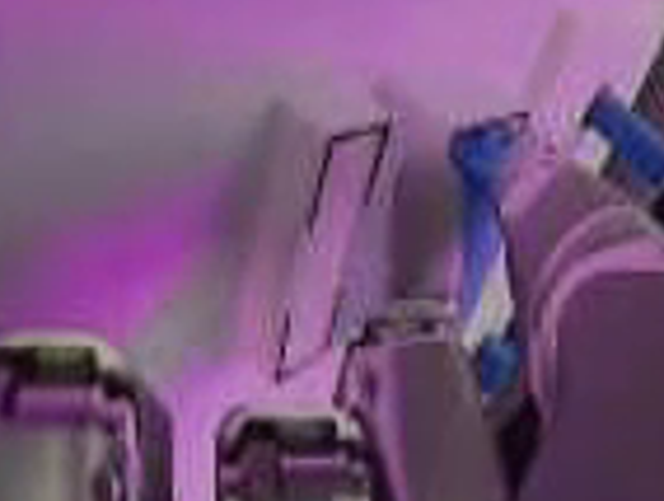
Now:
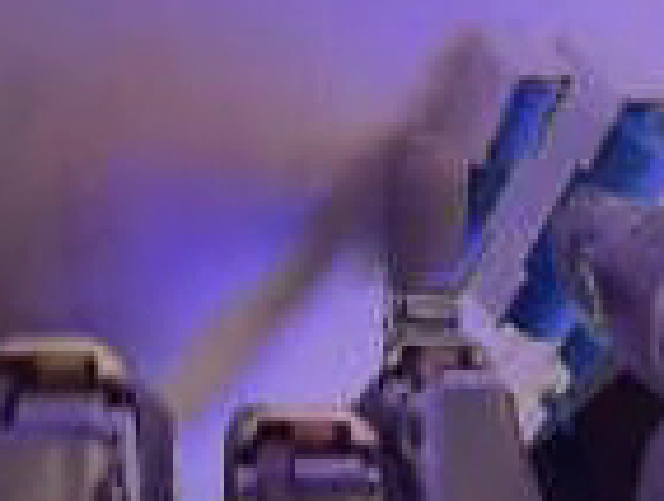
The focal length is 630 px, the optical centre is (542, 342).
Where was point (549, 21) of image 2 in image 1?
[378, 66]
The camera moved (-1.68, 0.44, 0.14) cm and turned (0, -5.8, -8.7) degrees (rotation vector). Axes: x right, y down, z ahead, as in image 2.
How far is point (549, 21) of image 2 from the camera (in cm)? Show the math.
Same point in image 1: (378, 66)
Lens distortion: too large to triangulate
Depth by eye ≈ 13.5 cm
